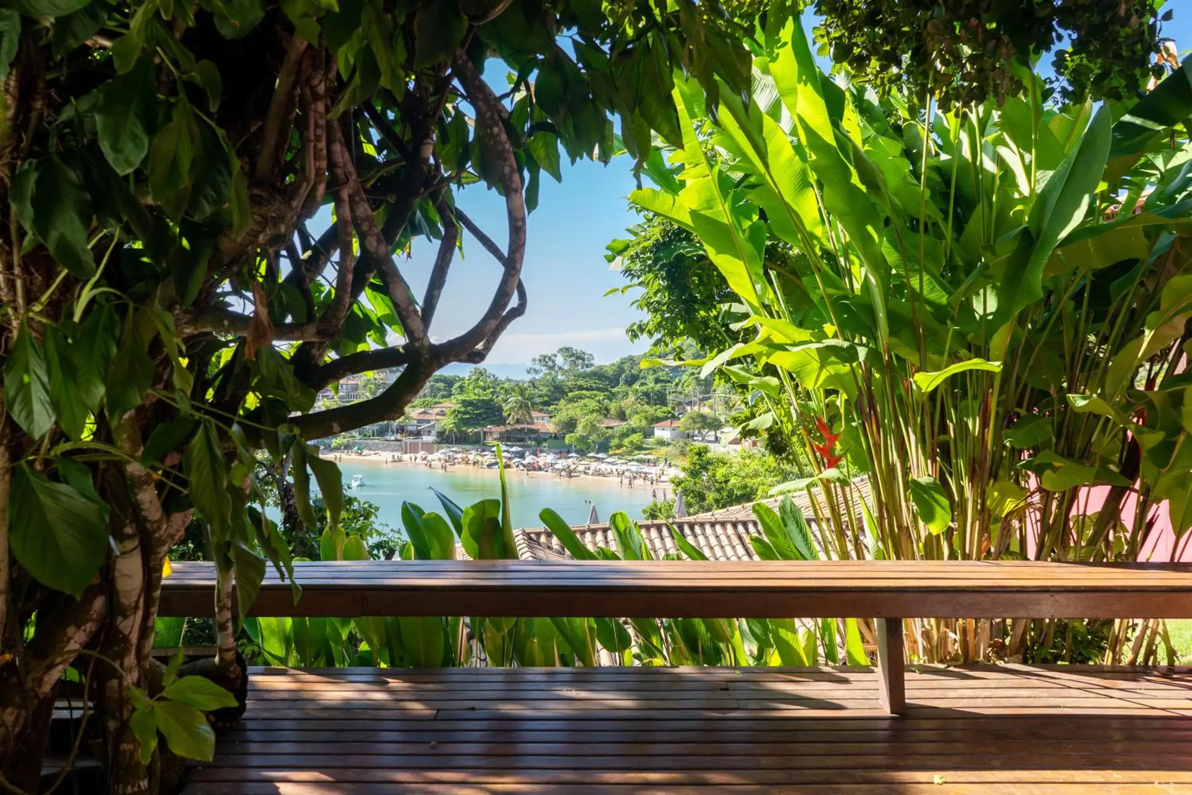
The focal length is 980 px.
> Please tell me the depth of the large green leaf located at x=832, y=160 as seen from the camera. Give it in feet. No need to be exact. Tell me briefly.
About 11 ft.
